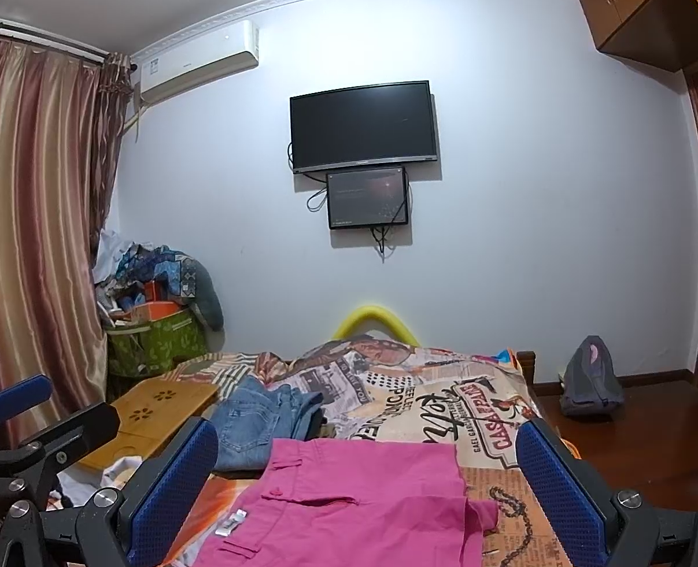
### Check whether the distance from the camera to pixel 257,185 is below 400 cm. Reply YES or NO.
YES

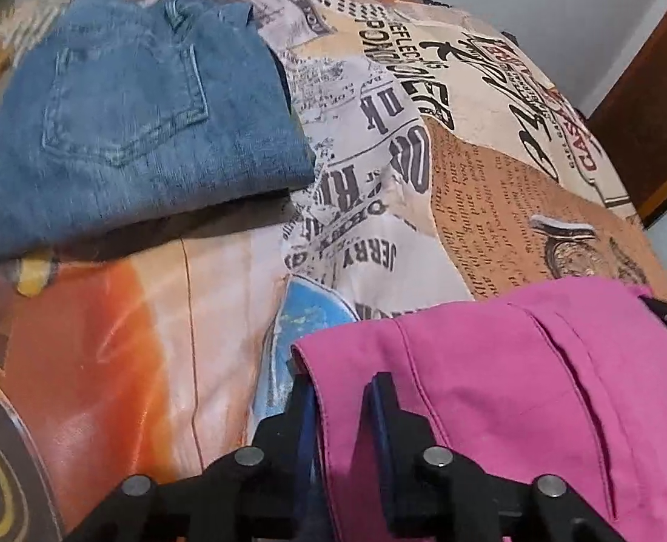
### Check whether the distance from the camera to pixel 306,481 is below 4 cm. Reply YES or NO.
NO

